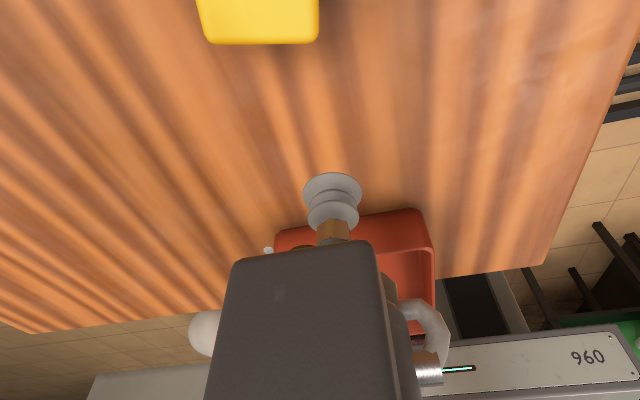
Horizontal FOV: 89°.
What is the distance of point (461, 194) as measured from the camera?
0.299 metres

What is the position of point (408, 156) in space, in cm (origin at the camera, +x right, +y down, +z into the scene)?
(7.2, -3.6, 26.7)

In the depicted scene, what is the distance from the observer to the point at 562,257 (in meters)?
1.702

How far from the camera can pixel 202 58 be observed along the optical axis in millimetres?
208

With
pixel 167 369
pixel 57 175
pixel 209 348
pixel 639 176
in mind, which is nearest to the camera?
pixel 57 175

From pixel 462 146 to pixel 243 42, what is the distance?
7.33 inches

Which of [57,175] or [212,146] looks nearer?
[212,146]

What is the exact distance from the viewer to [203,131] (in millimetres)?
247

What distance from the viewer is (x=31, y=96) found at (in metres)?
0.225

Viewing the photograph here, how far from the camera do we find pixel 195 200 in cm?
30.1

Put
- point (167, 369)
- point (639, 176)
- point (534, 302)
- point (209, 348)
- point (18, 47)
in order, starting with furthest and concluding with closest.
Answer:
point (167, 369), point (534, 302), point (209, 348), point (639, 176), point (18, 47)

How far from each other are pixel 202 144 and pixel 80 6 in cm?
10.6

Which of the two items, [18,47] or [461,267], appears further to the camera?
[461,267]

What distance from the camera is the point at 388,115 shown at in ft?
0.783

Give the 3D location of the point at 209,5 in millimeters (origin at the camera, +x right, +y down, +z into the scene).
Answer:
(-48, -85, 142)

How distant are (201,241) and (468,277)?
71.3cm

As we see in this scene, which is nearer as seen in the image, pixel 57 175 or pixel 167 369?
pixel 57 175

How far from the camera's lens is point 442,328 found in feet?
0.284

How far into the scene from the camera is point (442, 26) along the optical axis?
0.195 metres

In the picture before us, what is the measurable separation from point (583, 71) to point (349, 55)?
15.7 cm

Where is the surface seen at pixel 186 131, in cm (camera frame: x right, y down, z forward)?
(-10.1, -5.2, 24.7)

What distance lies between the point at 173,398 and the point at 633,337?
303.3cm

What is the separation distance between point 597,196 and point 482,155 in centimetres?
151.6
